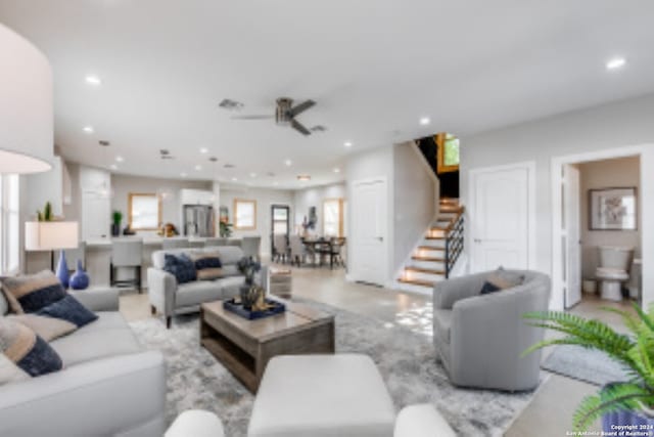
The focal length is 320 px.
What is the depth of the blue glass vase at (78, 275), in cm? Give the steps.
Edges: (79, 259), (79, 290)
Physical span: about 29.0 cm
Span in pixels = 290 - 259 = 31 px
Depth = focal length * physical span / span in pixels = 320 * 29.0 / 31 = 299.4 cm
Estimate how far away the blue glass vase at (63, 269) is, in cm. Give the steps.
Edges: (63, 250), (63, 286)
Physical span: about 36.0 cm
Span in pixels = 286 - 250 = 36 px
Depth = focal length * physical span / span in pixels = 320 * 36.0 / 36 = 320.0 cm
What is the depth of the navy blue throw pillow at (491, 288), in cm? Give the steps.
Edges: (479, 293), (500, 287)
Physical span: about 18.9 cm
Span in pixels = sqrt((500 - 479)^2 + (293 - 287)^2) = 22 px
Depth = focal length * physical span / span in pixels = 320 * 18.9 / 22 = 274.9 cm
